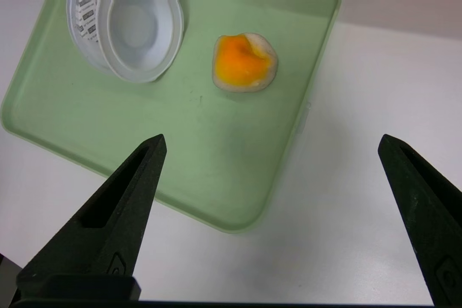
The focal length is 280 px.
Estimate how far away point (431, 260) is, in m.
0.08
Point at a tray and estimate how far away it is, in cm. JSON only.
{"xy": [84, 114], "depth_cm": 33.6}
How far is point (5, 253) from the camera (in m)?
0.34
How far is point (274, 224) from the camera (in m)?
0.25
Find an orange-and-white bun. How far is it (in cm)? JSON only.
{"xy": [244, 57], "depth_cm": 24.3}
